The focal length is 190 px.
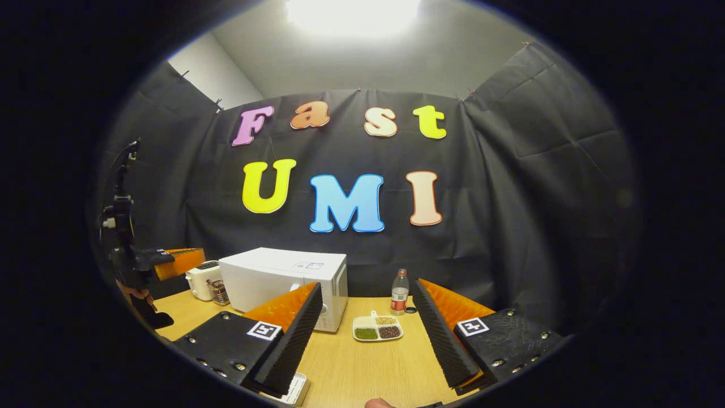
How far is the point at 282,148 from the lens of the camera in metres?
0.886

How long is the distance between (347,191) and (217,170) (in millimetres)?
875

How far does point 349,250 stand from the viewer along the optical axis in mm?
826

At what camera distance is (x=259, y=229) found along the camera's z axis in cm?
82.1

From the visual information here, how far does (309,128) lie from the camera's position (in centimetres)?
90.7

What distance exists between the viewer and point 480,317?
0.074m

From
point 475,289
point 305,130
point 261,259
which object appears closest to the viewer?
point 261,259

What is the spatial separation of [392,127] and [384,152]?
0.192 m

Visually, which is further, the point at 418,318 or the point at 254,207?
the point at 254,207

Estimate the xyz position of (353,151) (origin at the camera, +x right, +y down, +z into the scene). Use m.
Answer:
(-0.056, -0.327, 0.893)

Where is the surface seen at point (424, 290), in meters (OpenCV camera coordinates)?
(0.048, 0.075, 0.125)

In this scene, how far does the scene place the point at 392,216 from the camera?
851 millimetres

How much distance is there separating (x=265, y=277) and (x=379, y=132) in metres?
0.922

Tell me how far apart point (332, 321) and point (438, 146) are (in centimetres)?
103.4

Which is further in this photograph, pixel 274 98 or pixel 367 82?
pixel 367 82

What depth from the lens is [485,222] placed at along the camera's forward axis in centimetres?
76.9

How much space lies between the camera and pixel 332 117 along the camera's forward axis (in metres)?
0.920
